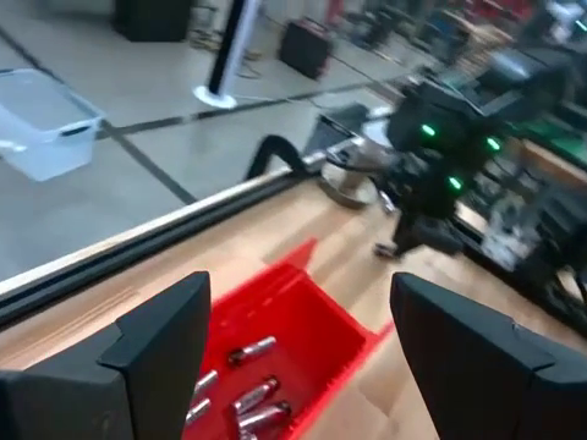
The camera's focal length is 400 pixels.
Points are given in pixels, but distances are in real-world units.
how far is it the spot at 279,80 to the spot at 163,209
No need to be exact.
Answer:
2.3 metres
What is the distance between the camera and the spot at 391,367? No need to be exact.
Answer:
0.4 metres
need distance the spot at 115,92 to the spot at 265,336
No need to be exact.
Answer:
2.5 metres
